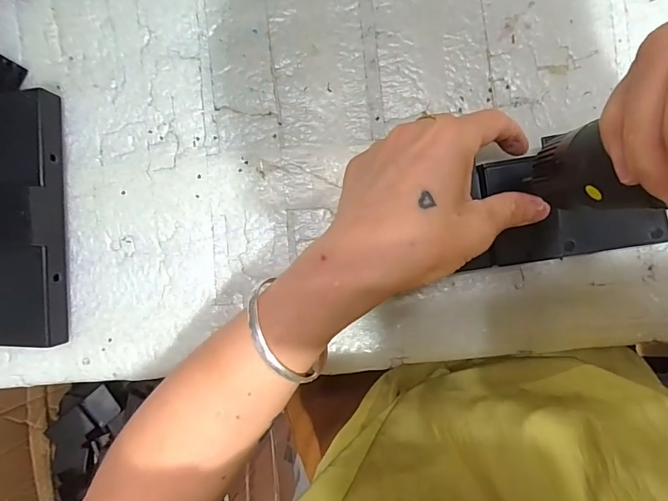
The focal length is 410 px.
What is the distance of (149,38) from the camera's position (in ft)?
0.908

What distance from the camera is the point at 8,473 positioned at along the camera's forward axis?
79.6 centimetres

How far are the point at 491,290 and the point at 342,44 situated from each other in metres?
0.187

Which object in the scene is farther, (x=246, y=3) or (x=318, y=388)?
(x=318, y=388)

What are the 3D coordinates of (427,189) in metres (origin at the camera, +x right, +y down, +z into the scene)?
(0.042, -0.028, 0.184)

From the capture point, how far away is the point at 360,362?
10.64 inches

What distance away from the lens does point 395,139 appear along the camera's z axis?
0.670ft

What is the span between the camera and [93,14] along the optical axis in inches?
11.00

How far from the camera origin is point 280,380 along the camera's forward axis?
0.199 metres

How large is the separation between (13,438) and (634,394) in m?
1.037

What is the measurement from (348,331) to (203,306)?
9.7cm

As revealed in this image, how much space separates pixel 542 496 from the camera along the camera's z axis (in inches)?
6.67

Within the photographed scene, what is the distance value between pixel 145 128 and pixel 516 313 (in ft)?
0.898

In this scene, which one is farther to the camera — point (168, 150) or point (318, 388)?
point (318, 388)

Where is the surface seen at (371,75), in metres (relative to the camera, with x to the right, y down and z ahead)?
(0.025, -0.114, 0.265)

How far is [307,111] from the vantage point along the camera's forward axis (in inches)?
10.57

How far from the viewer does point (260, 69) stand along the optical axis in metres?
0.270

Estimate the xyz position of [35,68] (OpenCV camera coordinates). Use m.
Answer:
(-0.207, -0.127, 0.283)

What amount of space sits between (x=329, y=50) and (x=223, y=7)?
7.9 cm

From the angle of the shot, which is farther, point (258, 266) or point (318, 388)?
point (318, 388)

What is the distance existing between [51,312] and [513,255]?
0.288 meters
